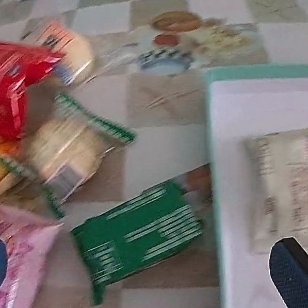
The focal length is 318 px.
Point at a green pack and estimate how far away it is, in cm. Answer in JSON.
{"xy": [137, 239], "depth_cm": 17.9}
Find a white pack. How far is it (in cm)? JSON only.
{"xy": [292, 189], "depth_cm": 18.2}
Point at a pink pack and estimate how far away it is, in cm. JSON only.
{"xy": [14, 277], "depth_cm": 17.0}
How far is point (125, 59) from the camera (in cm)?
29.6
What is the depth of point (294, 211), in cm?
17.7
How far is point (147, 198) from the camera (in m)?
0.192
